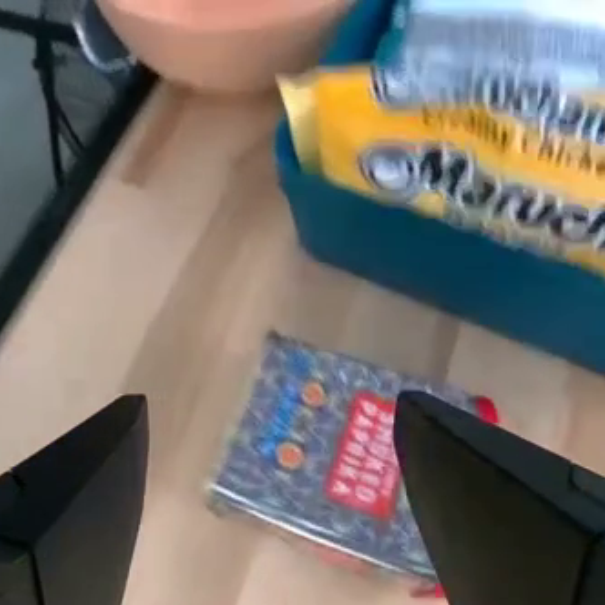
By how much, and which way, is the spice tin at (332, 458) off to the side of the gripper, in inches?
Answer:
0.9 inches right
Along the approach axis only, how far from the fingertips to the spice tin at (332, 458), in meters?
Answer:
approx. 0.067 meters
